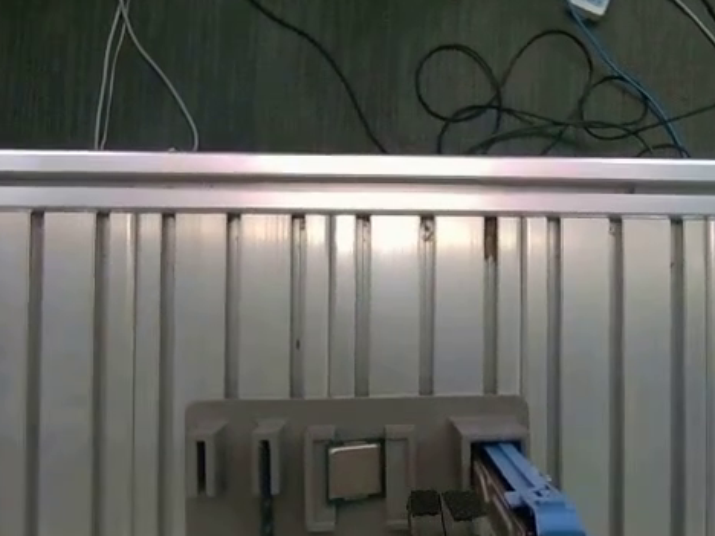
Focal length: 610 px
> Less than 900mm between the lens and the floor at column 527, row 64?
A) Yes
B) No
B)
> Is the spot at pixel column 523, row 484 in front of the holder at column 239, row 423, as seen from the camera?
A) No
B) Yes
B)
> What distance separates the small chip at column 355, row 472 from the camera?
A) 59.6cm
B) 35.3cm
B)
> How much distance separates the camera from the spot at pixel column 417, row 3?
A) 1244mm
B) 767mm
A)
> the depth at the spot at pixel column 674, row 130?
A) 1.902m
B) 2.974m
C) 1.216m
C)
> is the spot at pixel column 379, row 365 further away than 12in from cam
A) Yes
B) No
A)
